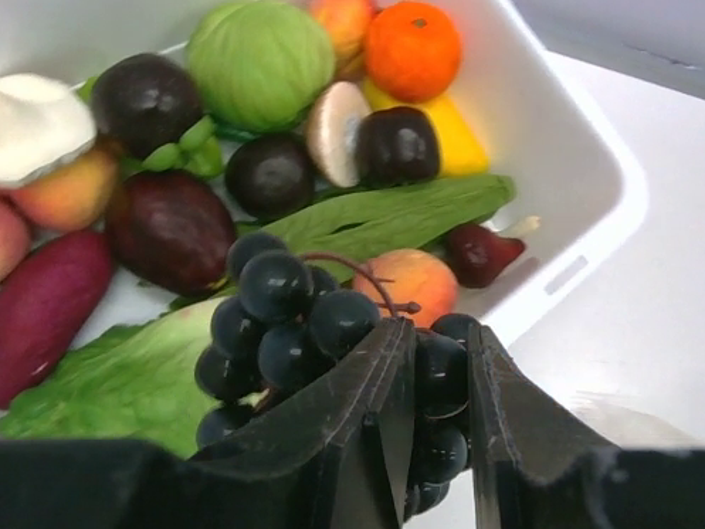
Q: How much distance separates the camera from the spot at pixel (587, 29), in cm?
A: 62.7
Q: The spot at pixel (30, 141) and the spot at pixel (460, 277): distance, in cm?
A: 27.4
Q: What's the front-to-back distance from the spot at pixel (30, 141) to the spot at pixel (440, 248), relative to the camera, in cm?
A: 8.9
